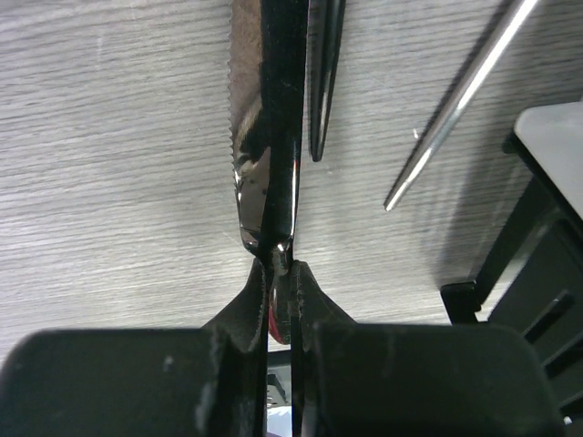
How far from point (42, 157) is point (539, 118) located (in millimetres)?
157

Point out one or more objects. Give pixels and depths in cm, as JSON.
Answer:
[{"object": "black serrated knife", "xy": [265, 137], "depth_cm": 9.2}, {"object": "metal chopstick", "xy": [465, 91], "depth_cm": 10.0}]

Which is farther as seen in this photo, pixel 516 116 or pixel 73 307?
pixel 73 307

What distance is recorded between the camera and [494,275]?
0.172 meters

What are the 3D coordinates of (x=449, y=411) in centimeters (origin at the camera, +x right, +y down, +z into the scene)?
(1.3, 1.6, 2.9)

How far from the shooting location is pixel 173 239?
149mm

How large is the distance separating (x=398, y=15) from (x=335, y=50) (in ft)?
0.056

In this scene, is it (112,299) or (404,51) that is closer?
(404,51)

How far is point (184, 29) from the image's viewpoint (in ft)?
0.284

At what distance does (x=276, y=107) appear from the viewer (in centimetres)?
8.7

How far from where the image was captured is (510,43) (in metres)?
0.095

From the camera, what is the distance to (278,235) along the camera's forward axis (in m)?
0.120

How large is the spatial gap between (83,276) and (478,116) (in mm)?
175

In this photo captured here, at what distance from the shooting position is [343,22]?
0.088 metres

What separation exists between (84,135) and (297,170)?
0.066 metres

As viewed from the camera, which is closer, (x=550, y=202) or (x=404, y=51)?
(x=404, y=51)

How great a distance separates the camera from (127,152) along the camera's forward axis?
4.47 inches

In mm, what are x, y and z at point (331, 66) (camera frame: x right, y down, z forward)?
(10, -41, 94)
